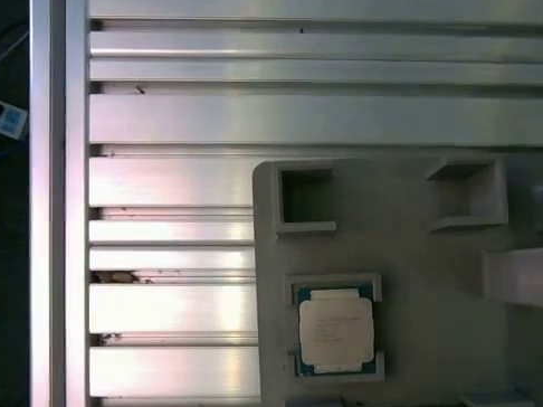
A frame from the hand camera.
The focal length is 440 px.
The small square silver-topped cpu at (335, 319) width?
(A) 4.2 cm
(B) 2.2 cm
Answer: (A)
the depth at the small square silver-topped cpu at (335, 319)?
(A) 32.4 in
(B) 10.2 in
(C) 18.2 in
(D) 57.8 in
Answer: (B)
